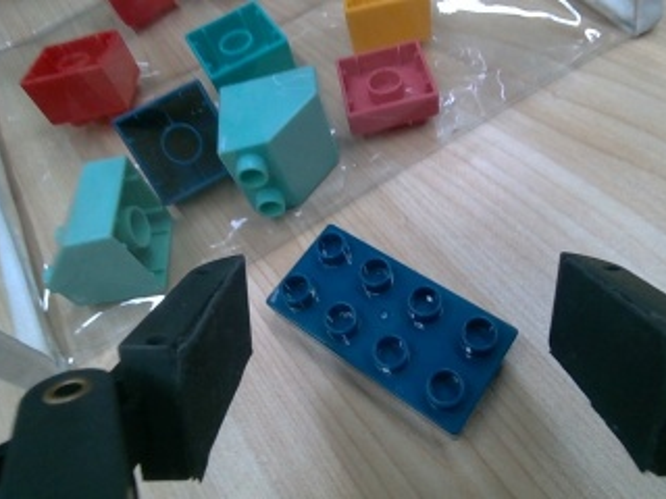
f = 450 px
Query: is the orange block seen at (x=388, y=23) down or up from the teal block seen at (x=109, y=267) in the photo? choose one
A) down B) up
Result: B)
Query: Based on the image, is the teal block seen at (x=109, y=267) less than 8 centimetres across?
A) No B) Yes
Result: B)
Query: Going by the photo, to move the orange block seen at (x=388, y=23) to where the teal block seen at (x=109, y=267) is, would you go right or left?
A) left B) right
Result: A)
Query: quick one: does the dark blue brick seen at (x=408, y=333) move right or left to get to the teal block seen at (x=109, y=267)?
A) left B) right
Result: A)
